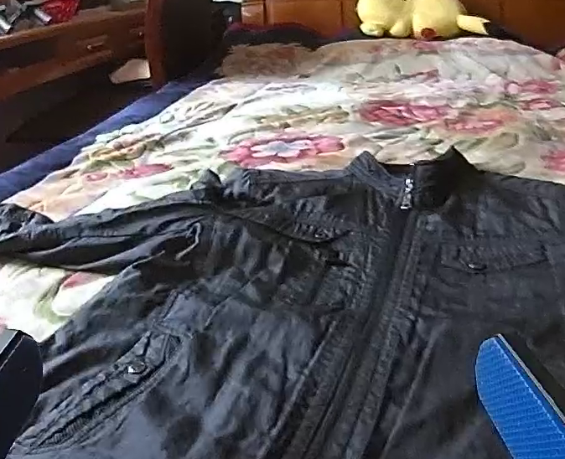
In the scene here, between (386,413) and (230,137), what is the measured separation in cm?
79.2

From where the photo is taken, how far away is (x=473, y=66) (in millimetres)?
1440

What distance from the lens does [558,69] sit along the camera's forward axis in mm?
1340

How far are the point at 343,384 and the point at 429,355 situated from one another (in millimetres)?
64

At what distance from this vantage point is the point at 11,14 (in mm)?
1528

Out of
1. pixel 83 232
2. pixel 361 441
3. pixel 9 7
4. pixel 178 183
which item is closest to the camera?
pixel 361 441

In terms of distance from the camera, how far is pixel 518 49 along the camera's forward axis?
1468mm

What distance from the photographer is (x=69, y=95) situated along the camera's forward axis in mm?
1728

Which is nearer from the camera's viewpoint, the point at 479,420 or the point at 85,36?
the point at 479,420

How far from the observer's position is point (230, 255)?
0.52 meters

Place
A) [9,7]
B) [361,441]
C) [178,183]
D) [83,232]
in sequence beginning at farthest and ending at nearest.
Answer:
1. [9,7]
2. [178,183]
3. [83,232]
4. [361,441]

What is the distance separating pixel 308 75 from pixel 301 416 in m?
1.35

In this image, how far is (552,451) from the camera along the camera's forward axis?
0.08 meters

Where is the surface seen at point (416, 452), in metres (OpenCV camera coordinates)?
(0.073, 0.122, 0.262)

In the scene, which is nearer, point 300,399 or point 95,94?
point 300,399

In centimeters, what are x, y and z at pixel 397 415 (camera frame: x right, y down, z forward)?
(6.8, 11.1, 29.5)

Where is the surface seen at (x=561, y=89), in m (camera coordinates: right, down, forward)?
(0.708, -0.343, 1.165)

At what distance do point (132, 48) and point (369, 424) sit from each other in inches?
77.11

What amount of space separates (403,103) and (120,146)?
0.64 meters

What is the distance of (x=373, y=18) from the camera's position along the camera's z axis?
1.69m

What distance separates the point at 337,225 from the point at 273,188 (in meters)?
0.13

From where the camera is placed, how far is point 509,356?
0.10 meters

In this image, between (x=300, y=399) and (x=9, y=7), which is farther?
(x=9, y=7)
